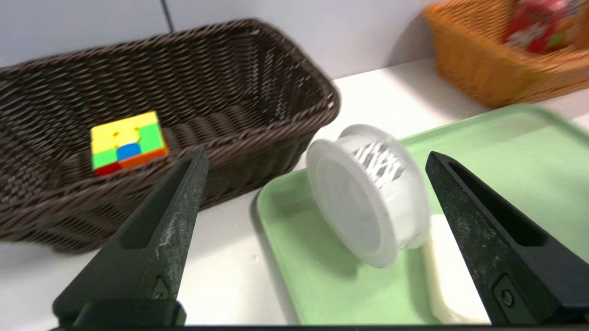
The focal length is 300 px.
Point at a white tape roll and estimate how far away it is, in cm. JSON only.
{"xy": [366, 182], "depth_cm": 18.7}
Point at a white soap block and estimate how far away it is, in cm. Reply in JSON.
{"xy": [454, 299], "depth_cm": 19.9}
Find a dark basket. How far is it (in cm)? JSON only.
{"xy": [242, 98], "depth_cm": 38.3}
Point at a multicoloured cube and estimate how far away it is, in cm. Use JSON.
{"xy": [127, 139], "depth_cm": 25.4}
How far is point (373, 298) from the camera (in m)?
0.229
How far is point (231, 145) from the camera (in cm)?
20.7
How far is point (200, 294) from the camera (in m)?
0.237
